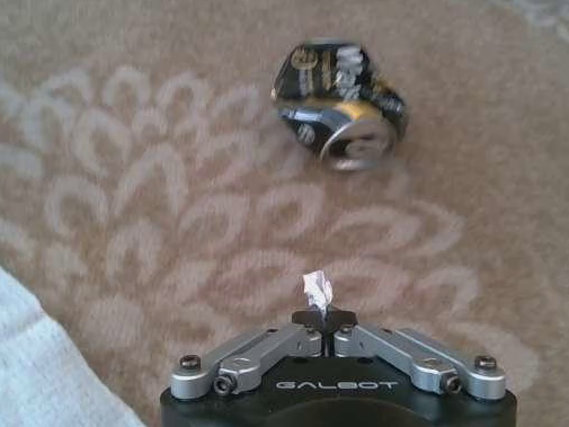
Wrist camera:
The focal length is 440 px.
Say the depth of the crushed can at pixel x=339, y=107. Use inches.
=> 10.8 in
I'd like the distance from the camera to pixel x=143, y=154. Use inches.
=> 11.7 in
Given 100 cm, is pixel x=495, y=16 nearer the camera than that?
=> yes
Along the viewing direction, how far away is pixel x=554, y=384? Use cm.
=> 23.1 cm
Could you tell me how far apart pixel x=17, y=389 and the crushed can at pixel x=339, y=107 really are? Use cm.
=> 22.0 cm
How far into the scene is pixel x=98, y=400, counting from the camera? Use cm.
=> 19.0 cm
